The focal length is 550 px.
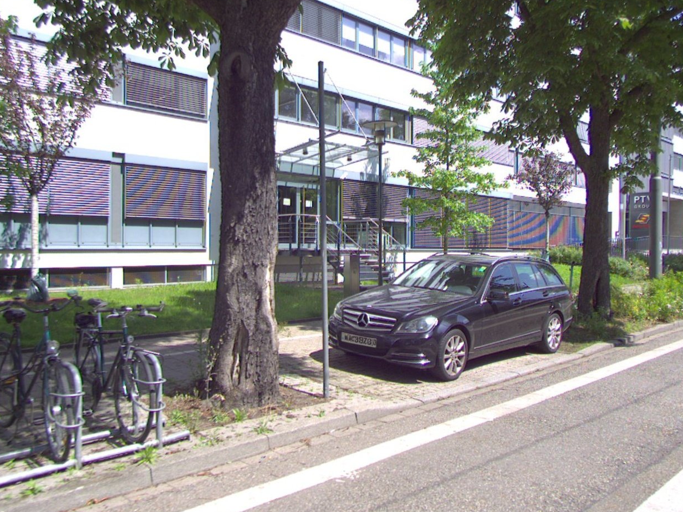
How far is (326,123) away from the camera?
581cm

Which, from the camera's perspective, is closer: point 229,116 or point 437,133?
point 229,116

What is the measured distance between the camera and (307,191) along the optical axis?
948 inches

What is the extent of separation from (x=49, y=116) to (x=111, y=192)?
13.2ft

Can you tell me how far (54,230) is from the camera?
15.2 metres

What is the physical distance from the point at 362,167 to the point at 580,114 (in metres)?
10.6

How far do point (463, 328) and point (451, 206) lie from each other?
13398 millimetres

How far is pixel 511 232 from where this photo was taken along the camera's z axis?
3276cm

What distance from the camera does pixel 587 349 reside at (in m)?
8.76

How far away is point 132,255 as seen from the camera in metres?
16.8

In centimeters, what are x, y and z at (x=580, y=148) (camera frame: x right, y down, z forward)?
(463, -202, 1107)

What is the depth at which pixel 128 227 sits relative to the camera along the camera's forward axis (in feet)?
55.0

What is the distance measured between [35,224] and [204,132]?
6233mm

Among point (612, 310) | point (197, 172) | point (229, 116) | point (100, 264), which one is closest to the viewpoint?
point (229, 116)

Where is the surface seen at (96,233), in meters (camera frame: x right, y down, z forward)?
(-7.40, -0.65, 16.10)

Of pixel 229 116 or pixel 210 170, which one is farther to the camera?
pixel 210 170

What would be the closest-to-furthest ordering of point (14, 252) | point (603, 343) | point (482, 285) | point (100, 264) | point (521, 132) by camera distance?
point (482, 285) < point (603, 343) < point (521, 132) < point (14, 252) < point (100, 264)

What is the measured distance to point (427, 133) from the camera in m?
20.4

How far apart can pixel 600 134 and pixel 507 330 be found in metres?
5.48

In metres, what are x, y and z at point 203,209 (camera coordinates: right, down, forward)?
(-4.72, -1.52, 18.52)

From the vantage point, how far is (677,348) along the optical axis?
8.58 m

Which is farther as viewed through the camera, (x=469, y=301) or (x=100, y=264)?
(x=100, y=264)

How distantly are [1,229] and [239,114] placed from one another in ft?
40.9
